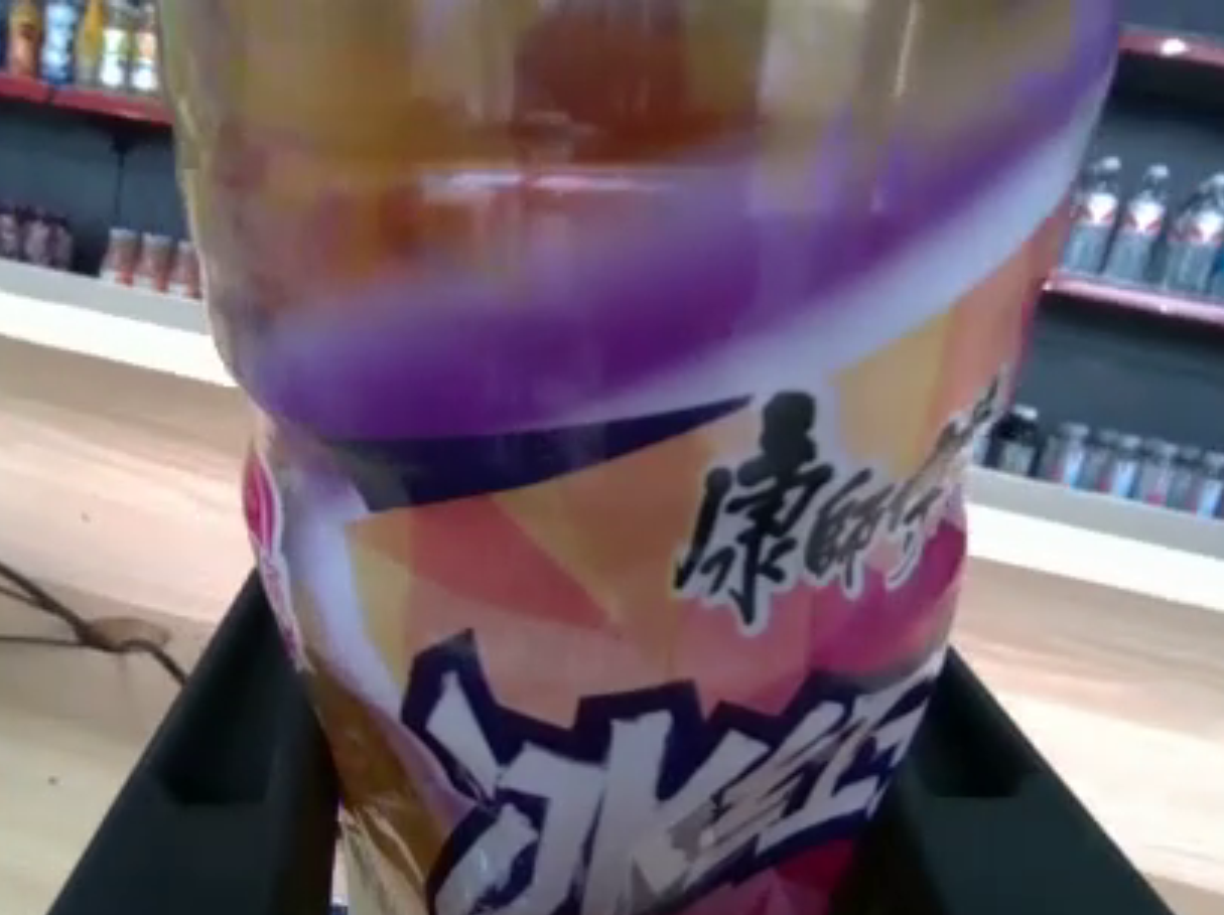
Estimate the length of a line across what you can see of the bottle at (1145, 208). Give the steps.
Physical size: about 18.9 cm
Opposite edges: (1123, 278), (1159, 165)
Size in pixels = sqrt((1159 - 1123)^2 + (278 - 165)^2) = 119 px
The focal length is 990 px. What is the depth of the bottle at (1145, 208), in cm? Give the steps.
Distance = focal length * physical size / size in pixels = 990 * 18.9 / 119 = 157.2 cm
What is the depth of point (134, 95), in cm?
168.9
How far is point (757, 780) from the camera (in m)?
0.072
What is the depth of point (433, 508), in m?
0.062
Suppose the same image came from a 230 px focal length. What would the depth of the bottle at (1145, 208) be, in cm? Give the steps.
Distance = focal length * physical size / size in pixels = 230 * 18.9 / 119 = 36.5 cm
